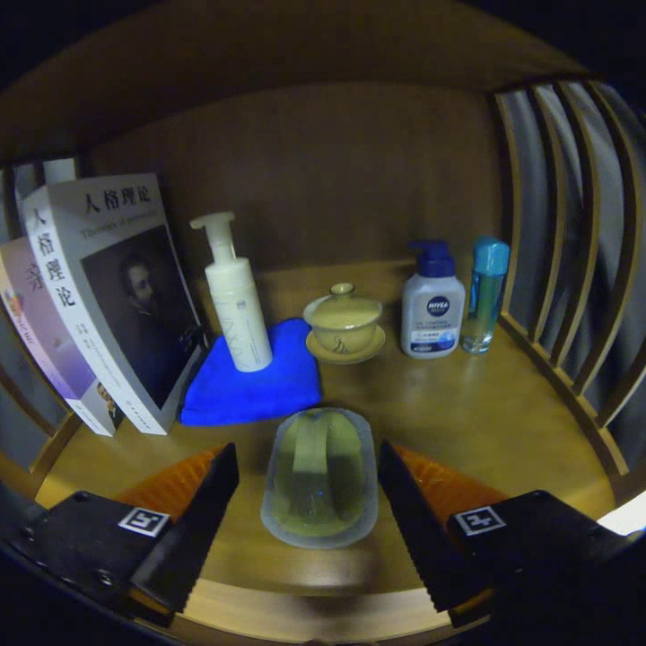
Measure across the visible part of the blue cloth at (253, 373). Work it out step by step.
Actual size ≈ 12.5 cm
Endpoints: (190, 385), (315, 362)
Size in pixels = sqrt((315 - 190)^2 + (385 - 362)^2) = 127 px
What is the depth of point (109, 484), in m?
0.185
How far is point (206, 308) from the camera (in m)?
0.370
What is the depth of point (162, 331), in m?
0.267
